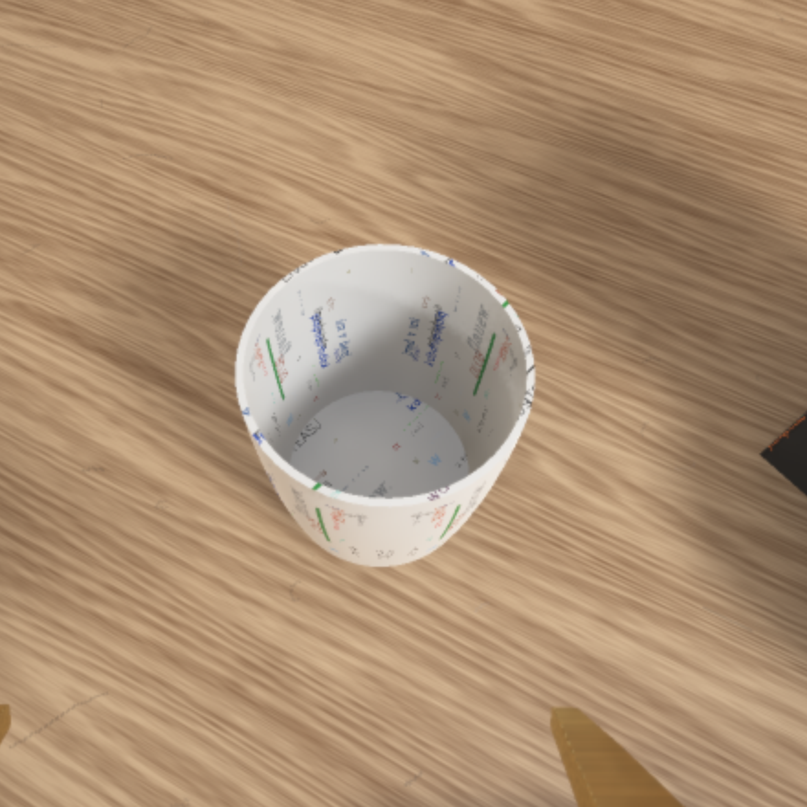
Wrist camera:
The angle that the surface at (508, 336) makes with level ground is 88°.
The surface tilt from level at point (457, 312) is 88°.
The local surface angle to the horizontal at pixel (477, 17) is 0°.
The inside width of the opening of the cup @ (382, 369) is 6.7 centimetres.
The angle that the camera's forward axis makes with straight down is 26°.
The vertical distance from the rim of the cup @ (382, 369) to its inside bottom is 6.9 centimetres.
